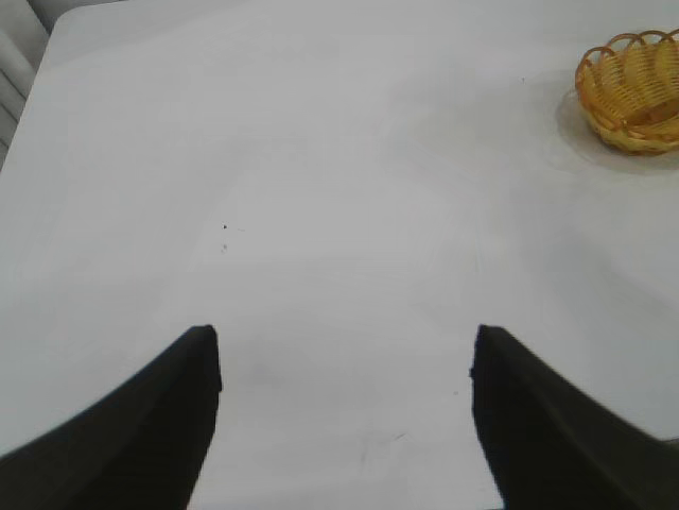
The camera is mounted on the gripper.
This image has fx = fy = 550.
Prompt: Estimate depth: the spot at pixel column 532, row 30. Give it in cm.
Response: It's 60.7cm away.

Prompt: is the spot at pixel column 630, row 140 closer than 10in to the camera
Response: Nope.

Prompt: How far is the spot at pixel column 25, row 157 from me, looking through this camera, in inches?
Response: It's roughly 21.0in from the lens.

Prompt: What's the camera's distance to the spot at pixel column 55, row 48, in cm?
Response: The spot at pixel column 55, row 48 sits about 63.4cm away.

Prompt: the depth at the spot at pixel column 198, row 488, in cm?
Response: It's about 35.0cm away.

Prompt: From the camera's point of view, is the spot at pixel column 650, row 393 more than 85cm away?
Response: Nope.

